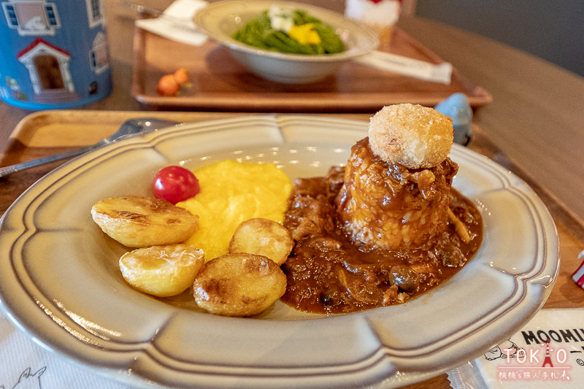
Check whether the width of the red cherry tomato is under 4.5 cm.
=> Yes.
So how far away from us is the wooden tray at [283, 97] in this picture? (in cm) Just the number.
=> 44.6
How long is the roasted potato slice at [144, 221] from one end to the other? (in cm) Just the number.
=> 5.8
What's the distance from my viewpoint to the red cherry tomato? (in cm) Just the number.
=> 30.3
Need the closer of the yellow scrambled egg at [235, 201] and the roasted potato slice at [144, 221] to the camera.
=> roasted potato slice
